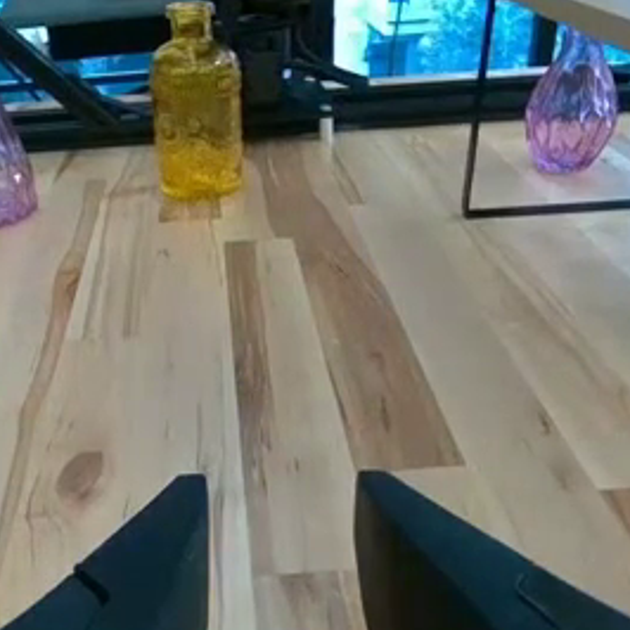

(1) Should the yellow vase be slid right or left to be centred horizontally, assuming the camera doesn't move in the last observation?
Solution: right
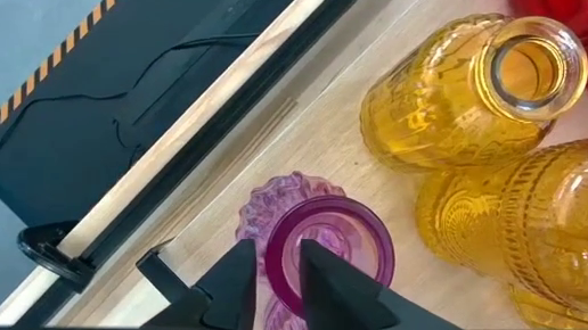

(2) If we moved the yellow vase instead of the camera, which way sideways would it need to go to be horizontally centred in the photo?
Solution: left
